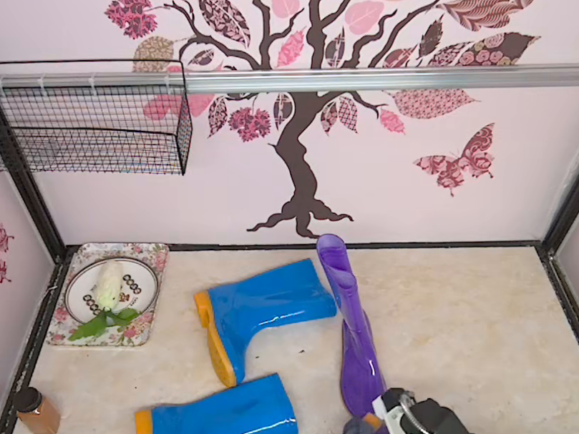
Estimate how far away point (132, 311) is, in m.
1.087
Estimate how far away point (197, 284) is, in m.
1.160
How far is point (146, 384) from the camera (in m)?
1.002
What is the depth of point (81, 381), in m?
1.016
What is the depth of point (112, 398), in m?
0.986
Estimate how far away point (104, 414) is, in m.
0.961
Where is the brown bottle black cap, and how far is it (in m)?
(39, 415), 0.876 m
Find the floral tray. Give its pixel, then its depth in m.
(66, 324), 1.086 m
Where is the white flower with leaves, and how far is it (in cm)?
(109, 278), 110.8 cm
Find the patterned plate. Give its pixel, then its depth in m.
(139, 287), 1.145 m
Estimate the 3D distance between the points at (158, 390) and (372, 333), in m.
0.435
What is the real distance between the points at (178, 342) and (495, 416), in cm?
62.7
